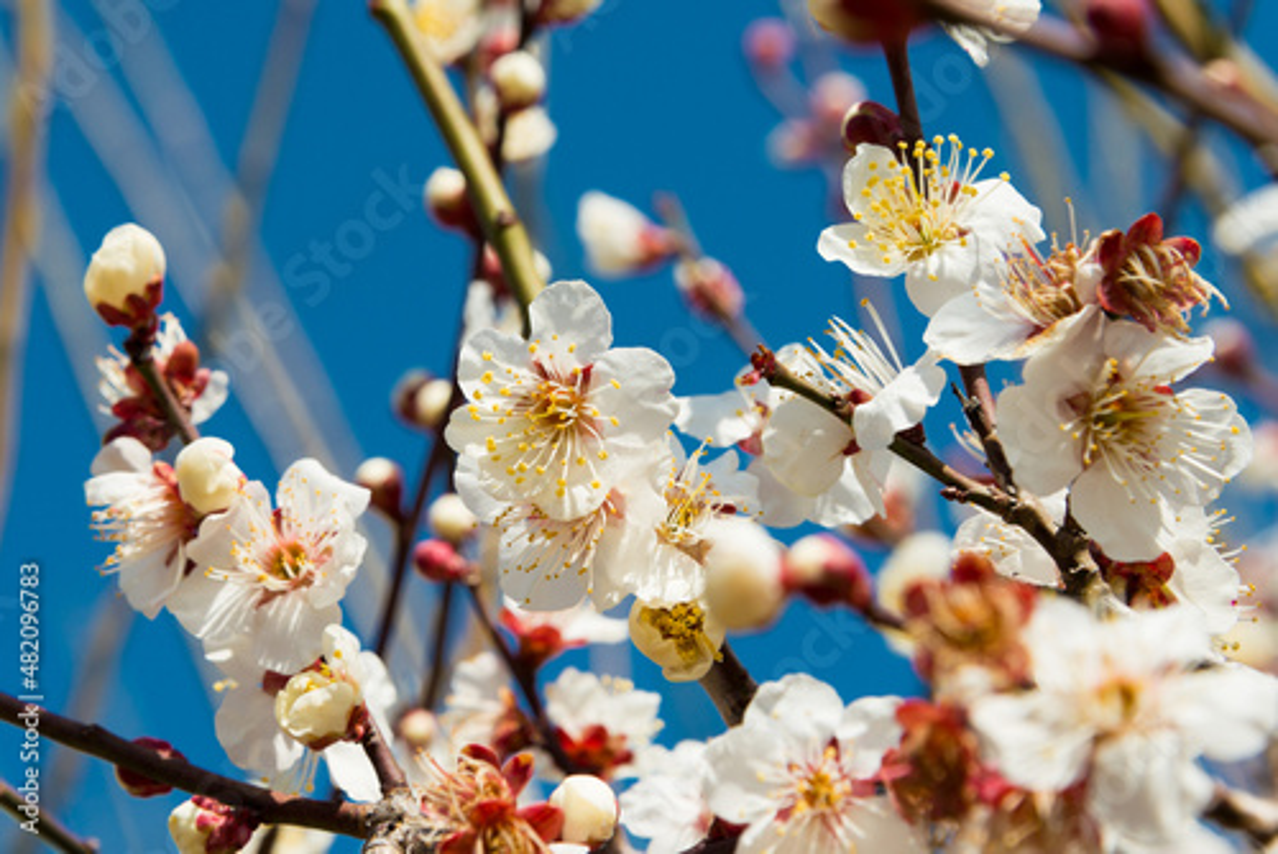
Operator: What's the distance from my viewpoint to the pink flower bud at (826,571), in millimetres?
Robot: The pink flower bud at (826,571) sits about 195 mm away.
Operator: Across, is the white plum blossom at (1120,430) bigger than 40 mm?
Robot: no
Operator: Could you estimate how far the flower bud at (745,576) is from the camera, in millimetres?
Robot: Depth: 165 mm.
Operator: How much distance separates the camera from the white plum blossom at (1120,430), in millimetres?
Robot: Approximately 199 mm.
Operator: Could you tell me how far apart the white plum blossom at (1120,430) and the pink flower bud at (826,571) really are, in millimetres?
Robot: Just about 35 mm.
